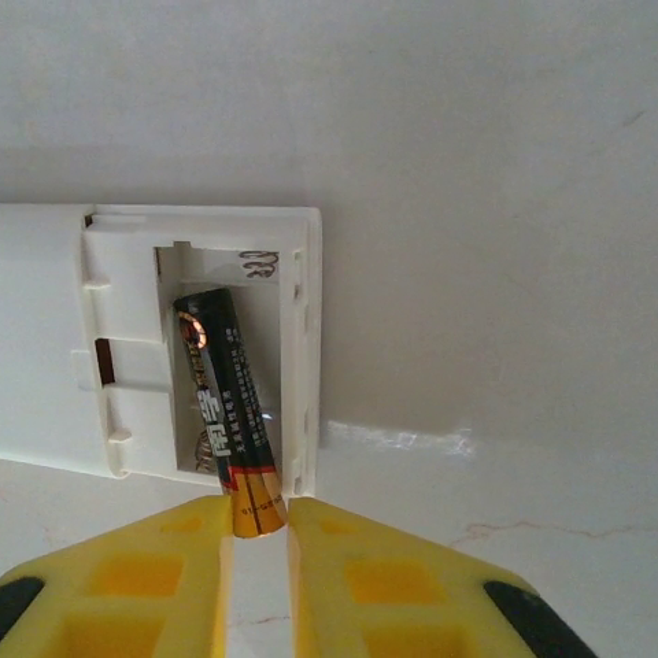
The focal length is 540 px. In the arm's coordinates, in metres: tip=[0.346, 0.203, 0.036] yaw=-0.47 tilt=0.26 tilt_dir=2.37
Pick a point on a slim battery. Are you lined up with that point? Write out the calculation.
Slim battery: at (222, 411)
Where the gripper would land: (262, 519)
Gap right in the image ≈ -0.008 m
Gap up in the image ≈ 0.018 m
Image right, in the arm's axes = (cos(yaw), sin(yaw)) = (cos(-0.47), sin(-0.47)) = (0.892, -0.453)
Image up, in the arm's axes = (-sin(yaw), cos(yaw)) = (0.453, 0.892)
Move = gap right · image right + gap up · image up = -0.008 · (0.892, -0.453) + 0.018 · (0.453, 0.892) = (0.001, 0.020) m
New position = tip + move = (0.346, 0.203) + (0.001, 0.020) = (0.347, 0.223) m
Length of the move = √(0.001² + 0.020²) = 0.02002 m
Lined up (within 0.02 m)? 0.02002 ≥ 0.02, so no
